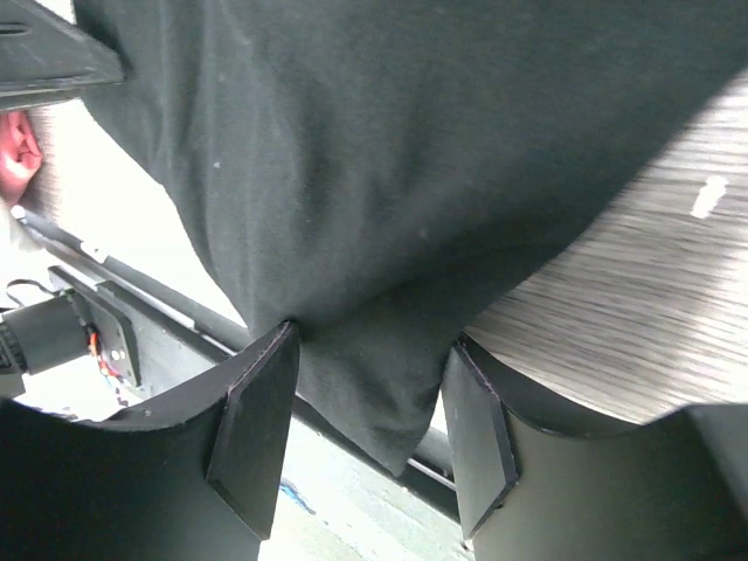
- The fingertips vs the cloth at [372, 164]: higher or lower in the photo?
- lower
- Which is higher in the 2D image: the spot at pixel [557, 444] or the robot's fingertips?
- the robot's fingertips
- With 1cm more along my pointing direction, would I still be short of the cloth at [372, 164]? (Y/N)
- Y
